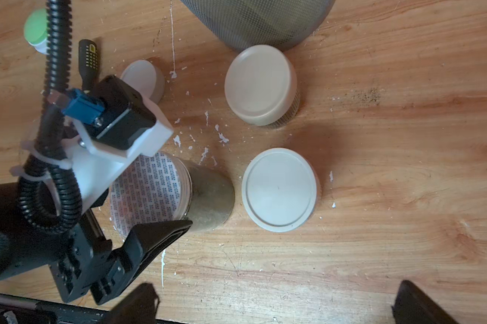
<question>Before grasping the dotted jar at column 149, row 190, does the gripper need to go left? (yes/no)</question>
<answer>yes</answer>
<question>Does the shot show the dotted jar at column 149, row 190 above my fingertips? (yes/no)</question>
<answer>yes</answer>
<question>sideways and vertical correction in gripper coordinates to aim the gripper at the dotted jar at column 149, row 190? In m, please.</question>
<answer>left 0.121 metres and down 0.048 metres</answer>
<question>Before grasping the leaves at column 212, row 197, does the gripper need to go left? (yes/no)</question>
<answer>yes</answer>
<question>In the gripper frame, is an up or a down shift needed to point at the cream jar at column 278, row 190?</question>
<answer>down</answer>
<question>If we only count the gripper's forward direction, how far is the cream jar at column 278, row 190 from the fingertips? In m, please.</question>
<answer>0.149 metres</answer>
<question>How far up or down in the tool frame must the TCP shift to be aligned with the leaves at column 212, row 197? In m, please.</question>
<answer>down 0.079 metres</answer>
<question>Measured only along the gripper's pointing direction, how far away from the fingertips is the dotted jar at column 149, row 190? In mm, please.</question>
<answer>134 millimetres</answer>
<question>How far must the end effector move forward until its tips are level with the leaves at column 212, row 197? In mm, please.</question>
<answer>167 millimetres</answer>
